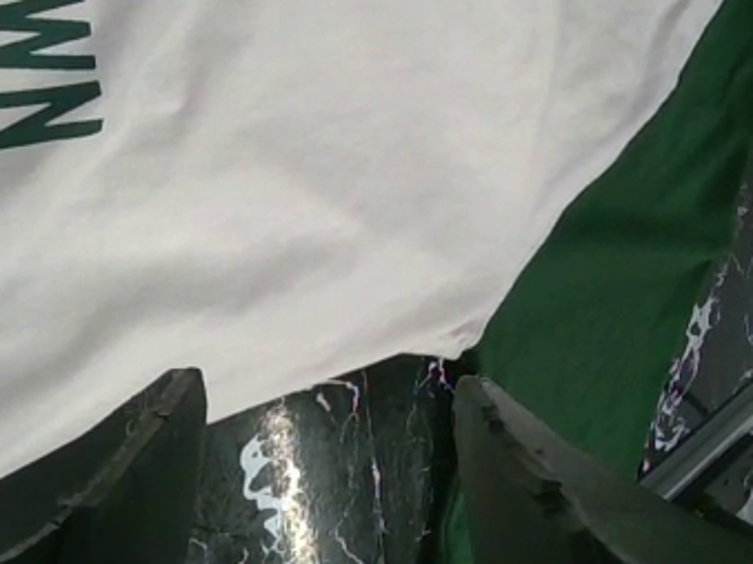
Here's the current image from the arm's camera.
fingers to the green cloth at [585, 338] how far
around 33.1 centimetres
